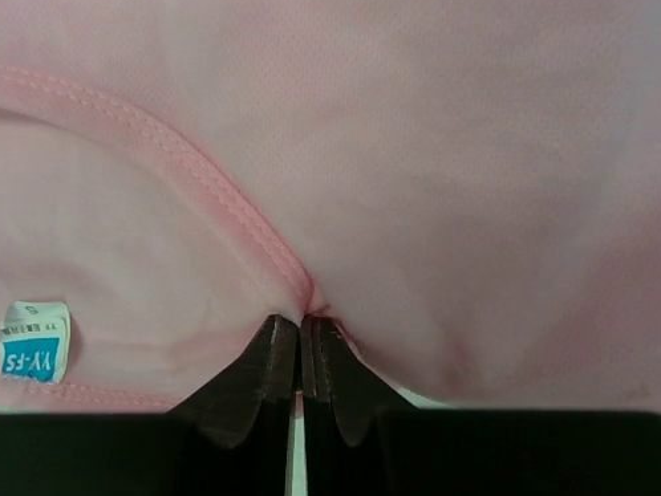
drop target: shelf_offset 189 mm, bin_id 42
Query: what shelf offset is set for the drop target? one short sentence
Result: The shelf offset is 189 mm.
Query: please estimate depth for the point at (546, 391)
Roughly is fine. Don't use digits.
Result: one hundred sixty millimetres
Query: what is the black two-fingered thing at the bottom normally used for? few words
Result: gripping and holding objects
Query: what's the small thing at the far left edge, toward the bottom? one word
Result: tag
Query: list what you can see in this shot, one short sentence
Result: Pink fabric with a stitched edge, a small white and blue tag, and black gripper fingers.
Query: Camera distance of the label at pixel (35, 342)? Roughly is fine. Don't use digits.
Result: one hundred seventy-four millimetres
